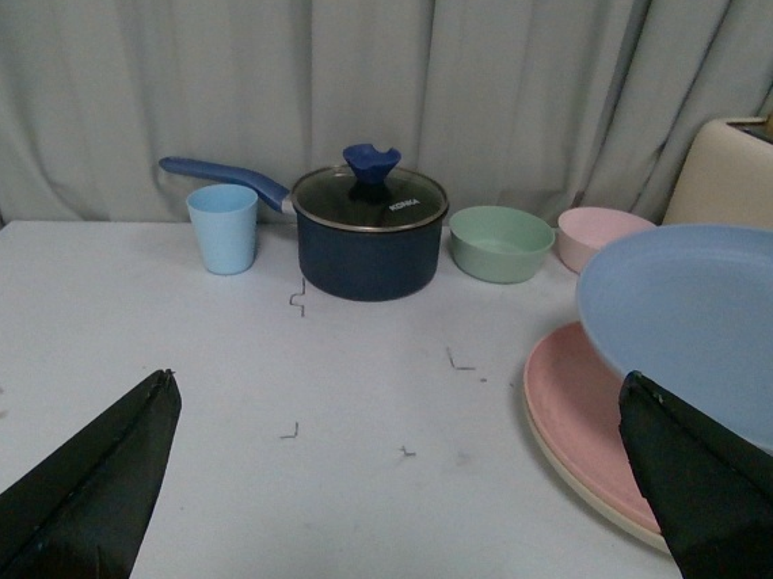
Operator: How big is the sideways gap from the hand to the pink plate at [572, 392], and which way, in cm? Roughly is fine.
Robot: right 18 centimeters
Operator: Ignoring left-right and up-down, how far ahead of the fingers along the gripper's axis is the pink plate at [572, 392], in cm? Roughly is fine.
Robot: roughly 25 centimeters
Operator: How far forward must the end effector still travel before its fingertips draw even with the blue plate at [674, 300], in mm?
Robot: roughly 269 millimeters
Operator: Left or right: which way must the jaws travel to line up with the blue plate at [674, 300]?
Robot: right
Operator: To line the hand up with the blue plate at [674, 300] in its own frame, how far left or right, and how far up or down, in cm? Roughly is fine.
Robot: right 25 centimeters; down 17 centimeters
